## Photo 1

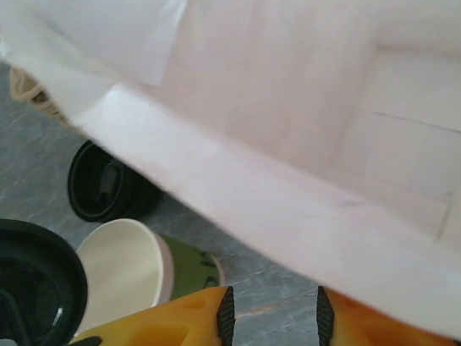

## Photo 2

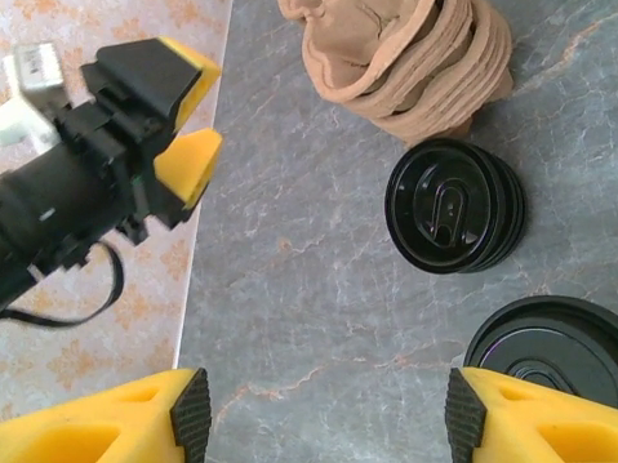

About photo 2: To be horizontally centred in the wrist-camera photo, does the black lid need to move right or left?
Left.

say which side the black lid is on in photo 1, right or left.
Left.

